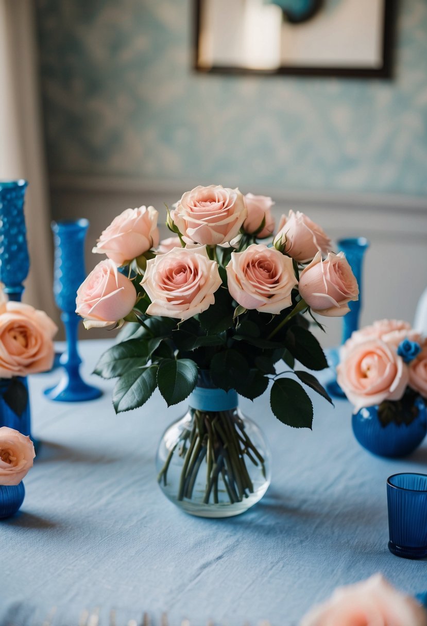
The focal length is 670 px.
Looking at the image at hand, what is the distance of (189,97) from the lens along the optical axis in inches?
109

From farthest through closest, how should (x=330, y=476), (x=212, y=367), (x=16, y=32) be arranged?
1. (x=16, y=32)
2. (x=330, y=476)
3. (x=212, y=367)

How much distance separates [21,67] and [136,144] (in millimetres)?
538

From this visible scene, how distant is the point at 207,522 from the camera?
923mm

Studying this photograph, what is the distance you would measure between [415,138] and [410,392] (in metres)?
1.90

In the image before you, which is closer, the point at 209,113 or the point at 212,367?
the point at 212,367

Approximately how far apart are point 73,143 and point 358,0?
128cm

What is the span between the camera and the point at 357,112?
2.73m

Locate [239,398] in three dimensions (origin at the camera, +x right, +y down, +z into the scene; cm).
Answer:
(6, 19, 145)

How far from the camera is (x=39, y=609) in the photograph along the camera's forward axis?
0.73m

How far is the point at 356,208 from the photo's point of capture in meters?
2.79

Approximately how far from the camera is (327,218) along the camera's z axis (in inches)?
110

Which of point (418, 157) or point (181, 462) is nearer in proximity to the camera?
point (181, 462)

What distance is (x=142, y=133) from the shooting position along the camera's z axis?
2816 mm

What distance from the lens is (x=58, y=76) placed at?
2.78 metres

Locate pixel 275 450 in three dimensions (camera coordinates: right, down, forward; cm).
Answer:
(11, 24, 117)

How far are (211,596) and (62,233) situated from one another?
0.78 meters

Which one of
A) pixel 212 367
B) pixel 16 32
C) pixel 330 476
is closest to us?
pixel 212 367

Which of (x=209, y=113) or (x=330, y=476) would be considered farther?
(x=209, y=113)

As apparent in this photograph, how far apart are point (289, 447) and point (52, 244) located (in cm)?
197

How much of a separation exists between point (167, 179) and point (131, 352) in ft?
6.70

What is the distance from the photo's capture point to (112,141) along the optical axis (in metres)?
2.83

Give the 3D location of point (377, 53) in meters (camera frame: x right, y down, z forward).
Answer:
(0.65, -1.03, 2.65)
